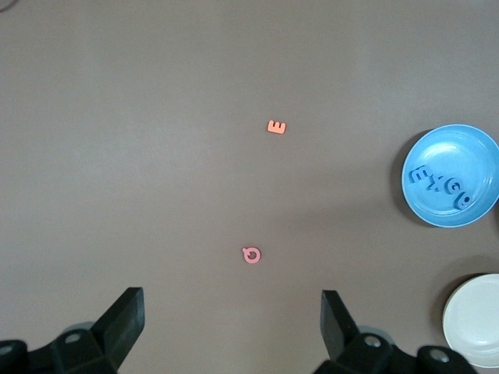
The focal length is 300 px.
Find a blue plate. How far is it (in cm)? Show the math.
Position in the image: (451, 167)
Opposite edges: (450, 125), (450, 227)
Size in the image = 227 - 125 = 102 px
Real size ≈ 19.8 cm
Distance = focal length × real size / size in the image = 300 × 19.8 / 102 = 58.2 cm
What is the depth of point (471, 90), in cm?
58.3
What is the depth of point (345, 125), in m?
0.590
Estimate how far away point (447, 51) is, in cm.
57.6
